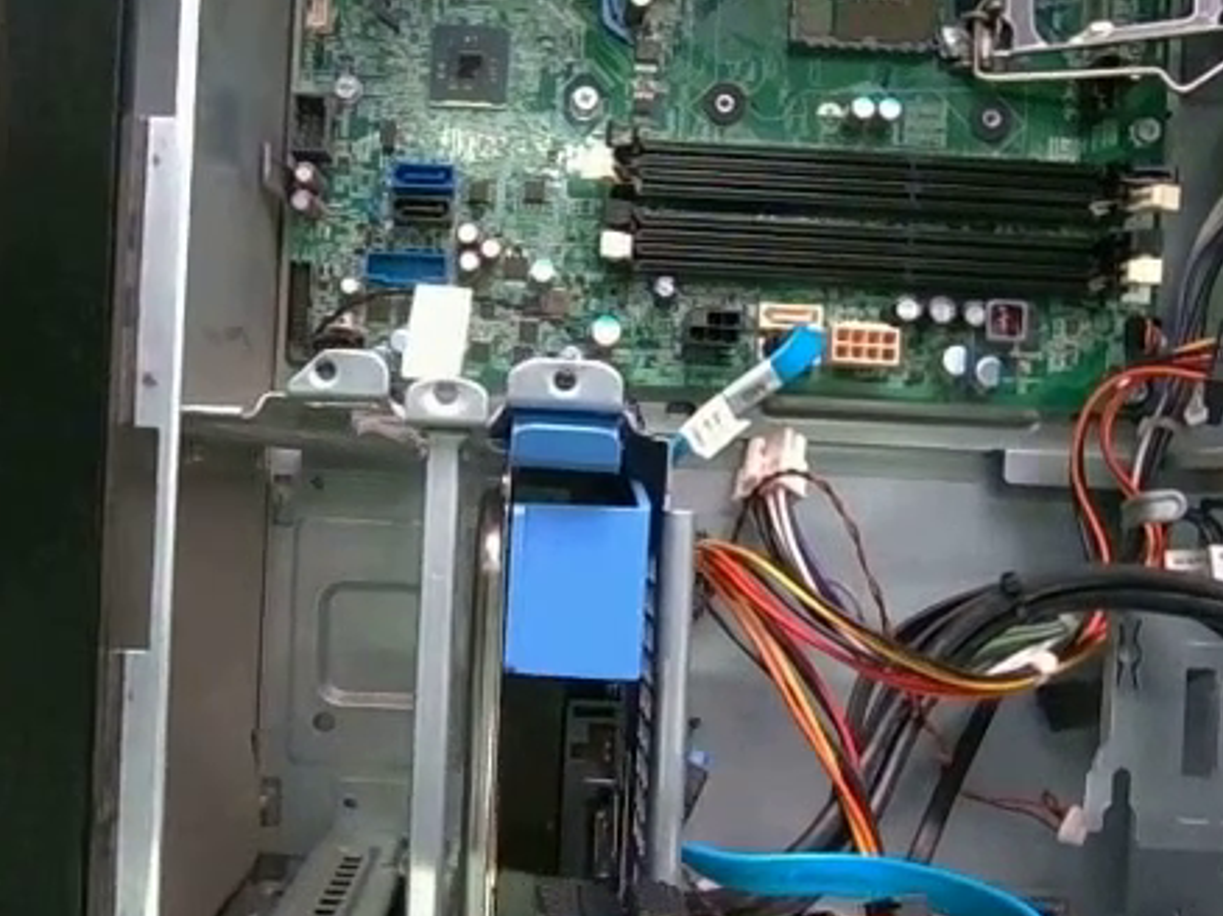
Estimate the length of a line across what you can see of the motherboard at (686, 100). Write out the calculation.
True size: about 24.5 cm
Edge pixels: (297, 88), (1165, 115)
Size in pixels = sqrt((1165 - 297)^2 + (115 - 88)^2) = 868 px
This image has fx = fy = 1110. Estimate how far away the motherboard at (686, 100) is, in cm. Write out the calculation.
Depth = focal length * true size / size in pixels = 1110 * 24.5 / 868 = 31.3 cm
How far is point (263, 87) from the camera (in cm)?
28.5
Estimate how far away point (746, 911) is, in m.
0.232
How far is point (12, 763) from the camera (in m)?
0.152
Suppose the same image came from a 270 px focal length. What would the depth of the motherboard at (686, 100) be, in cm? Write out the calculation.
Depth = focal length * true size / size in pixels = 270 * 24.5 / 868 = 7.6 cm
